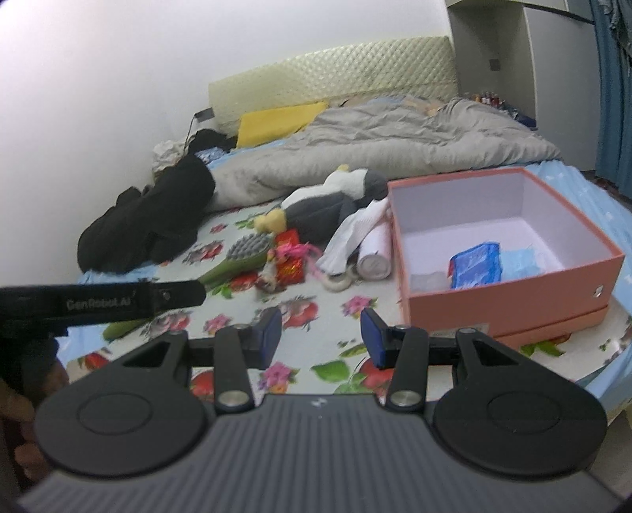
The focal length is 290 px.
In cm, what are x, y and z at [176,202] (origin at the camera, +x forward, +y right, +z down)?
(77.4, -41.6, -12.1)

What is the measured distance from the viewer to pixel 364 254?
0.495m

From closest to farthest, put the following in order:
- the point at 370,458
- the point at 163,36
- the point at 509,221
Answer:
the point at 370,458 → the point at 509,221 → the point at 163,36

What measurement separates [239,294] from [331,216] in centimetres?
24.0

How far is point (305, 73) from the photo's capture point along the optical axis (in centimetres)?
182.5

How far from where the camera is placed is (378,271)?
49.6 centimetres

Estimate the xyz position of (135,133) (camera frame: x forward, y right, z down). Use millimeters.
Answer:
(1690, -1322, -796)

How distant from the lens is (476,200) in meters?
0.550

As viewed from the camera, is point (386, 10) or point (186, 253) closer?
point (186, 253)

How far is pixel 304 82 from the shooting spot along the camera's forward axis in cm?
185.2

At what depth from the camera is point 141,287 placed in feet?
0.408

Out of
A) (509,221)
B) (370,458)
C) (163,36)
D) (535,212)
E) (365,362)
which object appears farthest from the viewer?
(163,36)

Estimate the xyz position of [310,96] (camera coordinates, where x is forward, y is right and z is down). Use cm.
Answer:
(189.9, -7.0, -104.6)

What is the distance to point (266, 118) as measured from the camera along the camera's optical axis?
6.160ft

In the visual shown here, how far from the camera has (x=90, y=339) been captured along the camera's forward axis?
48.9cm

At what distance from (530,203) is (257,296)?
0.585 m

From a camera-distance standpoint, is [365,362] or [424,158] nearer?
[365,362]

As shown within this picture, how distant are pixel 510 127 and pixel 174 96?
7.670ft

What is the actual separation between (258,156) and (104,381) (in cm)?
127.3

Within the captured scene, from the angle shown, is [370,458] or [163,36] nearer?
[370,458]

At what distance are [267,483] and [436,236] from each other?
1.949 ft

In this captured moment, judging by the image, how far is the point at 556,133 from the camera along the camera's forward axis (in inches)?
56.64

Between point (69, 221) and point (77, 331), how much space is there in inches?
42.10
